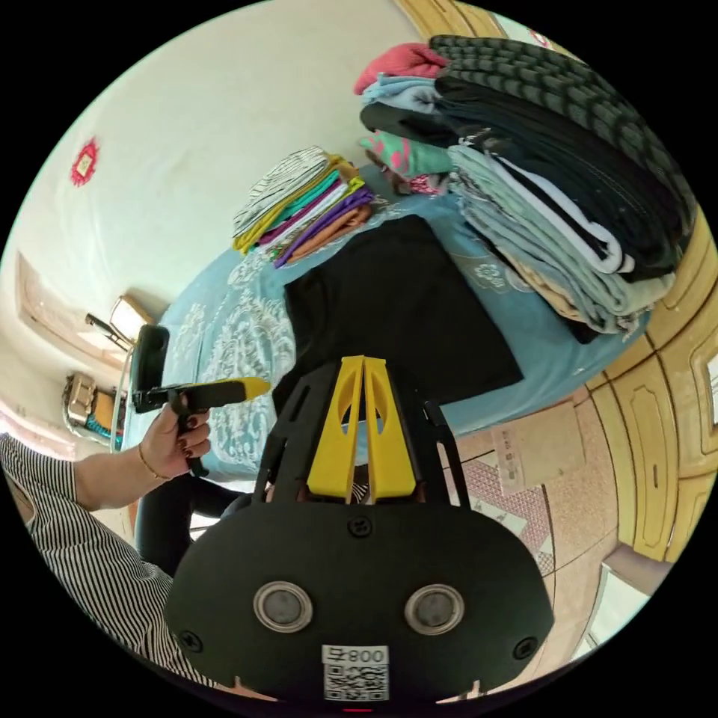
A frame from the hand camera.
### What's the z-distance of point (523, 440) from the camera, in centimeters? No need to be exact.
I'd say 58 cm.

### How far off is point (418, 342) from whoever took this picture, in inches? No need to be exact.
The depth is 11 in.

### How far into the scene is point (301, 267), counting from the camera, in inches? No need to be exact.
About 19 in from the camera.

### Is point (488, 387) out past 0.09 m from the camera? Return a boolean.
true

